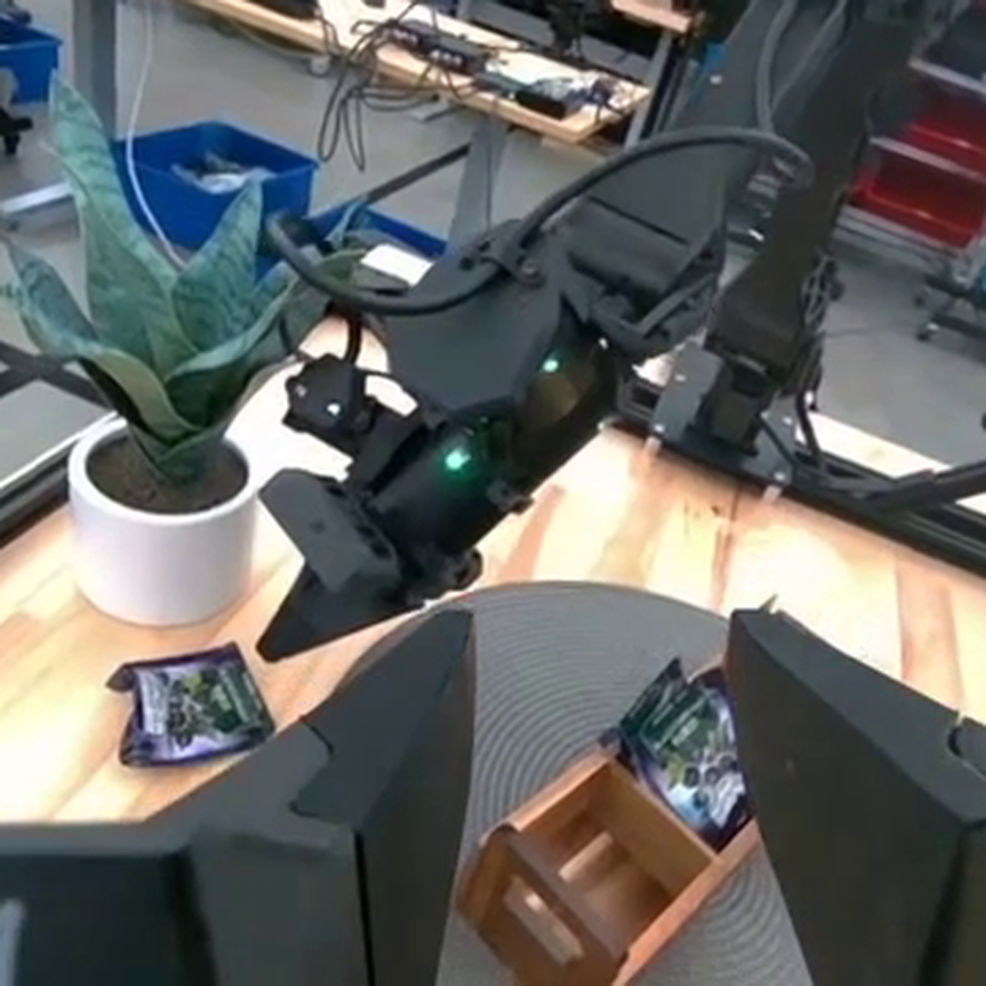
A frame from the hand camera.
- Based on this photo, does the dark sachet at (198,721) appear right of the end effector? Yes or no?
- no
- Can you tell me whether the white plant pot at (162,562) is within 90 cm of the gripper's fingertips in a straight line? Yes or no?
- yes
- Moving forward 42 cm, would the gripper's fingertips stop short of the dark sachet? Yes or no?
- no
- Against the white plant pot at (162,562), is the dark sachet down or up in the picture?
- down
